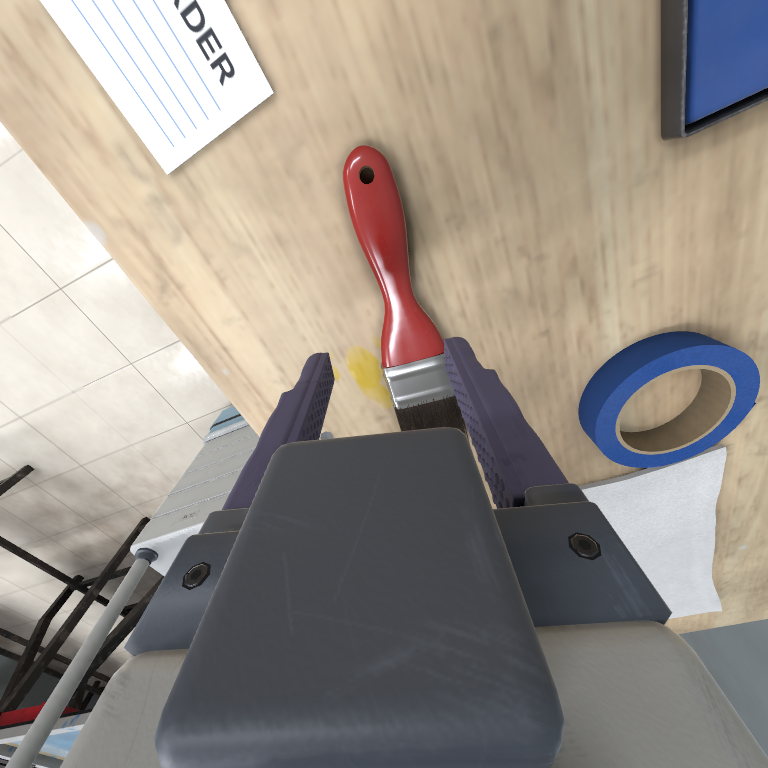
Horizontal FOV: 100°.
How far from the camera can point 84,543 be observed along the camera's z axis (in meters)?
1.805

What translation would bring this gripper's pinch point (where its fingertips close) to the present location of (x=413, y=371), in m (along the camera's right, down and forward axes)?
(0.019, 0.004, 0.064)

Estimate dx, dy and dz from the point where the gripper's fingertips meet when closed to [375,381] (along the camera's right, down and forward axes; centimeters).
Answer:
(-0.9, 1.1, 8.6)

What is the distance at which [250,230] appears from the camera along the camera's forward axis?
0.200 meters

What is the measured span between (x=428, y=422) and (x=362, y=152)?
7.19 inches

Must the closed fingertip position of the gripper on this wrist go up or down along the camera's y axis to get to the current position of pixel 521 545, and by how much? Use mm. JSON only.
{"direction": "down", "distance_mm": 40}

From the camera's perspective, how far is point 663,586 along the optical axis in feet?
1.318

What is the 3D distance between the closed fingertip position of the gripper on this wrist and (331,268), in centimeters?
8.5

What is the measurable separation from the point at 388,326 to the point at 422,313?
0.024 metres

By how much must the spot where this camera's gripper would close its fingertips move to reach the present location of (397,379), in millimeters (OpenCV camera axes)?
(8, 9, 67)

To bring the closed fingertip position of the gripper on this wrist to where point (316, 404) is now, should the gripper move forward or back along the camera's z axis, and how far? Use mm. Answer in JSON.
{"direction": "back", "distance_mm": 38}

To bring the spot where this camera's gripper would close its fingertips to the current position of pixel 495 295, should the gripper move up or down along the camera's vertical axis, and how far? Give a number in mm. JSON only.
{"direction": "up", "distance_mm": 48}

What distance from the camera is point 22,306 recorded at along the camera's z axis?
1117 millimetres

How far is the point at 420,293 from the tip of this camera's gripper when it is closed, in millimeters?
75

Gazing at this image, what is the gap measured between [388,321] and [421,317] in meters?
0.022

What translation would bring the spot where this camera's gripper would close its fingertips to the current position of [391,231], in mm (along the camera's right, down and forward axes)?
(2, -76, 19)

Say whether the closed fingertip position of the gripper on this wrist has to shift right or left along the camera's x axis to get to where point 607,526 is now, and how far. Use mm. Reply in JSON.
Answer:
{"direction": "right", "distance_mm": 37}

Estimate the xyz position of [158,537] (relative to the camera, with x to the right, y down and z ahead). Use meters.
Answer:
(-0.551, 0.375, 0.782)

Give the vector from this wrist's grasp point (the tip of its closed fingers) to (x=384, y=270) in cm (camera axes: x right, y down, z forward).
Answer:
(-0.2, -5.8, 3.0)

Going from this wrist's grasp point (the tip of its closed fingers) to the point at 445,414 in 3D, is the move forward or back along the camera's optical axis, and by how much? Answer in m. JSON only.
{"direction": "forward", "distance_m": 0.086}
